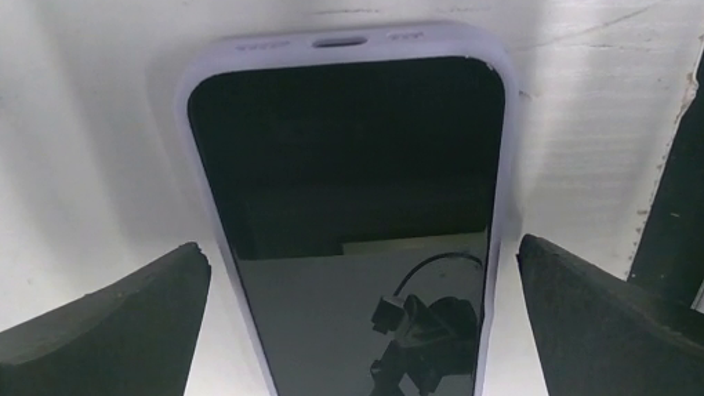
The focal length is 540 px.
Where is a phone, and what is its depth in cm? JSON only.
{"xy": [354, 151], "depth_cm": 12.9}
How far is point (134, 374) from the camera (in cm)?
10.2
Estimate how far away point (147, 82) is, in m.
0.129
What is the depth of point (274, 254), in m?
0.149
